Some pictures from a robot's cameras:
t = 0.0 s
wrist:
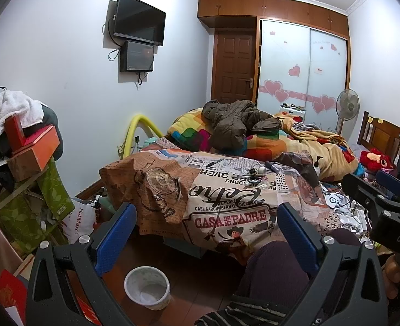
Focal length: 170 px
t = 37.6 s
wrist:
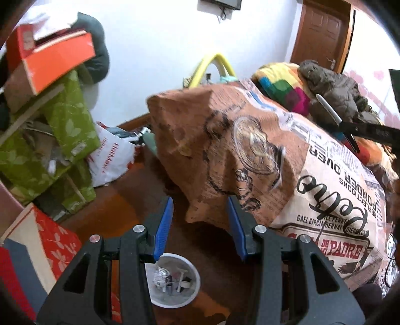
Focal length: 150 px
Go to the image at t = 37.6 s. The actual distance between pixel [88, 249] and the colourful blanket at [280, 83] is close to 34.8 in.
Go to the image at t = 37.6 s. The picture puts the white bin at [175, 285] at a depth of 17.6 in.
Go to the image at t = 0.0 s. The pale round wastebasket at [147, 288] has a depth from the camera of 24.4 in.
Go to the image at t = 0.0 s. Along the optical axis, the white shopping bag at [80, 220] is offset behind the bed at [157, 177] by 6.3 in.
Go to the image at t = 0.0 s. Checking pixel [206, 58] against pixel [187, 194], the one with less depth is pixel [187, 194].
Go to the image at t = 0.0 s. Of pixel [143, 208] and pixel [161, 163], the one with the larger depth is pixel [161, 163].
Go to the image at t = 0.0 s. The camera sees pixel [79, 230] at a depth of 30.6 in.
